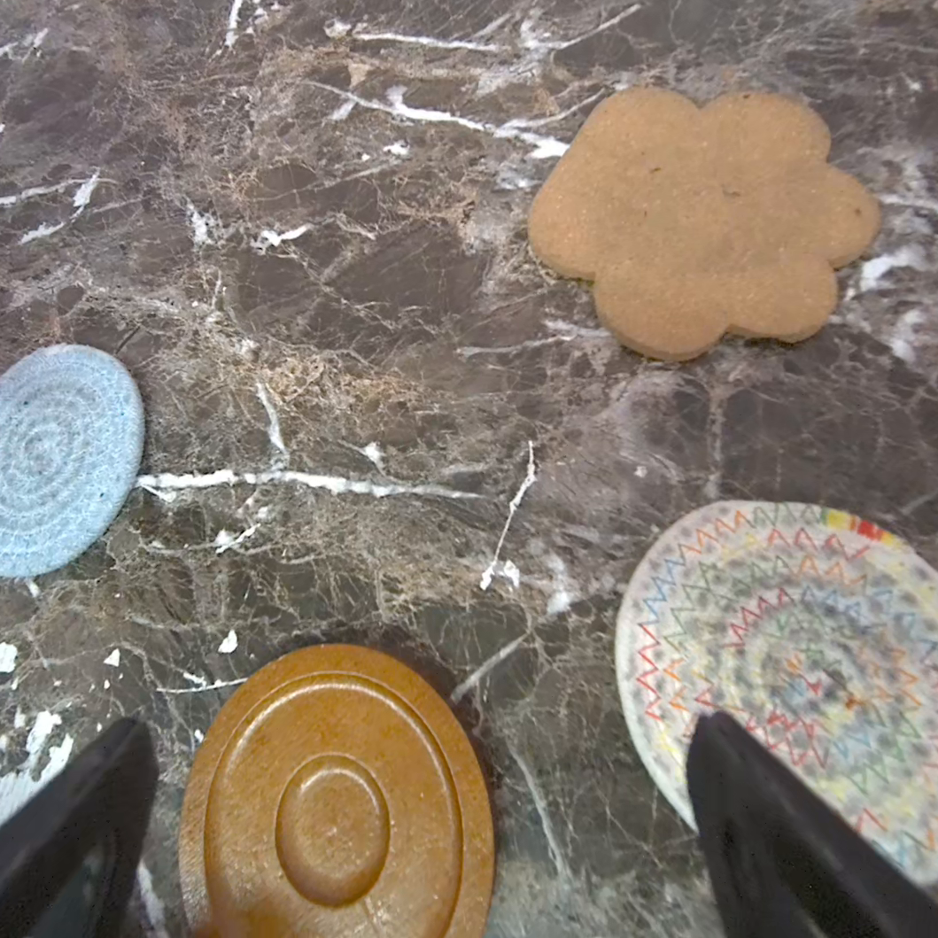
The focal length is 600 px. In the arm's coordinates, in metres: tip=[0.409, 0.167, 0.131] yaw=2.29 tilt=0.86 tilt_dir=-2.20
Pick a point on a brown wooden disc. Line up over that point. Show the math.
Brown wooden disc: at (336, 816)
Spot straight below the gripper: (500, 696)
Error right in the image: about -0.059 m
Error up in the image: about -0.035 m
Image right, in the arm's axes = (cos(yaw), sin(yaw)) = (cos(2.29), sin(2.29)) = (-0.659, 0.752)
Image up, in the arm's axes = (-sin(yaw), cos(yaw)) = (-0.752, -0.659)
Move = error right * image right + error up * image up = -0.059 * (-0.659, 0.752) + (-0.035) * (-0.752, -0.659) = (0.065, -0.021) m
New position = tip + move = (0.409, 0.167) + (0.065, -0.021) = (0.474, 0.146) m
Length of the move = sqrt(0.065^2 + (-0.021)^2) = 0.068 m
Lined up before the move (within 0.02 m)? 0.068 >= 0.02, so no
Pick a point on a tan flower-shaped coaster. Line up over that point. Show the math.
Tan flower-shaped coaster: at (696, 206)
Spot straight below the gripper: (500, 696)
Error right in the image: about 0.090 m
Error up in the image: about 0.168 m
Image right, in the arm's axes = (cos(yaw), sin(yaw)) = (cos(2.29), sin(2.29)) = (-0.659, 0.752)
Image up, in the arm's axes = (-sin(yaw), cos(yaw)) = (-0.752, -0.659)
Move = error right * image right + error up * image up = 0.090 * (-0.659, 0.752) + 0.168 * (-0.752, -0.659) = (-0.186, -0.043) m
New position = tip + move = (0.409, 0.167) + (-0.186, -0.043) = (0.223, 0.124) m
Length of the move = sqrt((-0.186)^2 + (-0.043)^2) = 0.191 m
Lined up before the move (within 0.02 m)? 0.191 >= 0.02, so no
